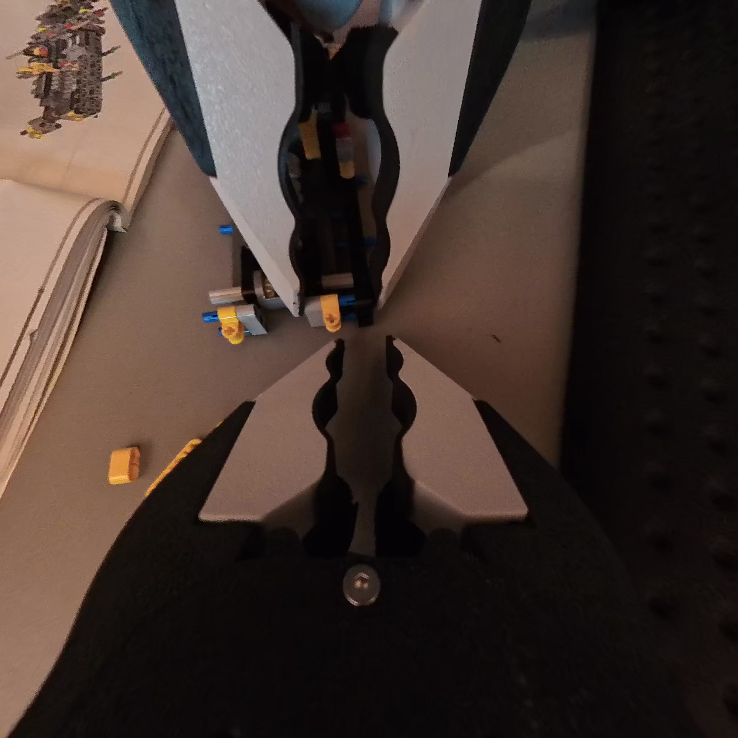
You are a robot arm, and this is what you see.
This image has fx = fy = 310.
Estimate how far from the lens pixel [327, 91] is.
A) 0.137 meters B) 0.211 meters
A
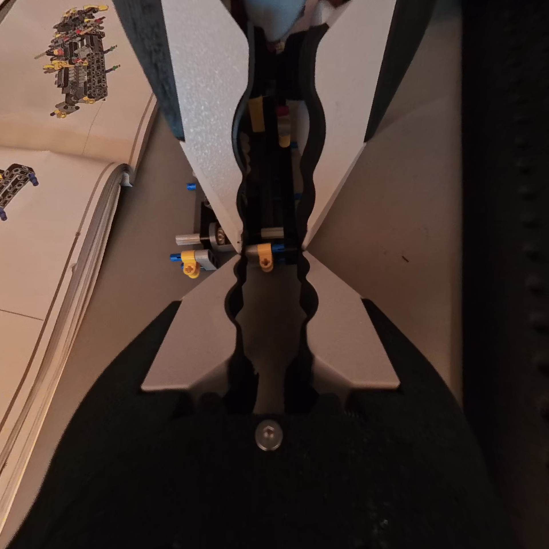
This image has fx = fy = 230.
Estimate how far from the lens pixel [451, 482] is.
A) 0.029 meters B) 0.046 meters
B
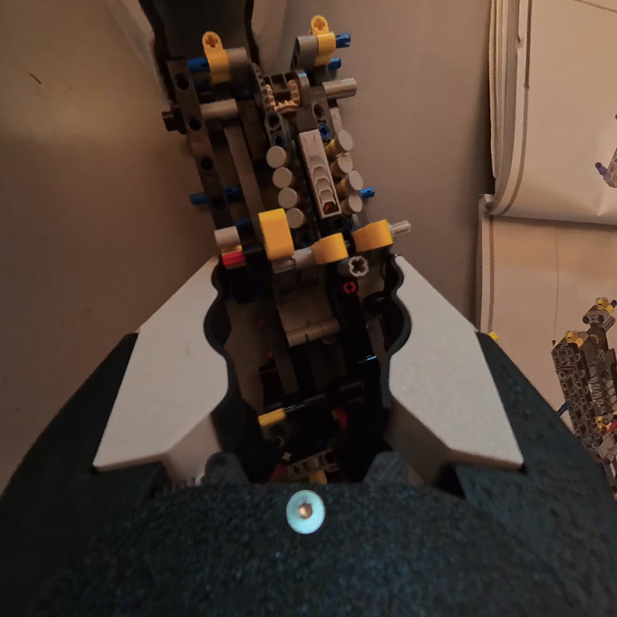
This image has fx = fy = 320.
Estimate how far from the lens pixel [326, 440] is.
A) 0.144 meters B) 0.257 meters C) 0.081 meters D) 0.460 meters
A
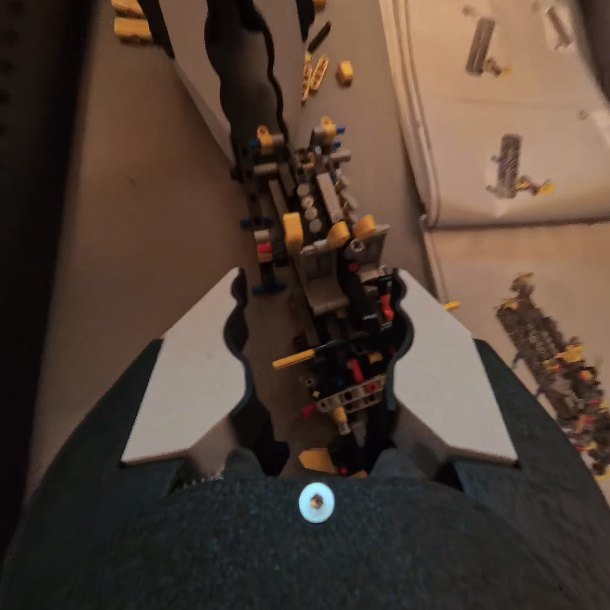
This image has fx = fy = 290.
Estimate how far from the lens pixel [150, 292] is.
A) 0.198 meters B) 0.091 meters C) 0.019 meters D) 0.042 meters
A
